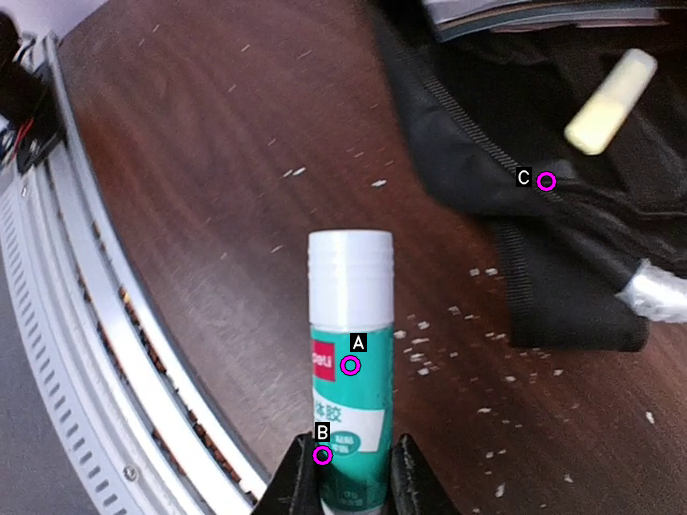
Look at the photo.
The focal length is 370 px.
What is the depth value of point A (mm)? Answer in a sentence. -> From the viewpoint of this photo, point A is 77 mm away.
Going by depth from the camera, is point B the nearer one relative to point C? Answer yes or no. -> yes
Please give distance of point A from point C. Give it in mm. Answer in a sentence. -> A string stretched from point A to point C would measure 149 mm.
